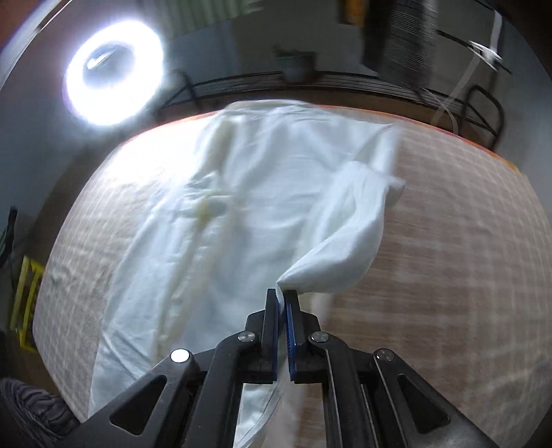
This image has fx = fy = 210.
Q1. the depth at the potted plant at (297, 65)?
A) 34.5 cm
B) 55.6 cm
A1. B

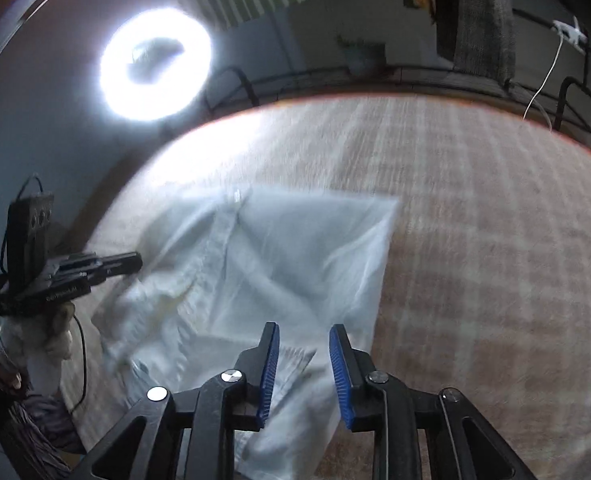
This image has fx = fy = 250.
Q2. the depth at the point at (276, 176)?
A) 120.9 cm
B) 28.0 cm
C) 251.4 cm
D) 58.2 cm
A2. B

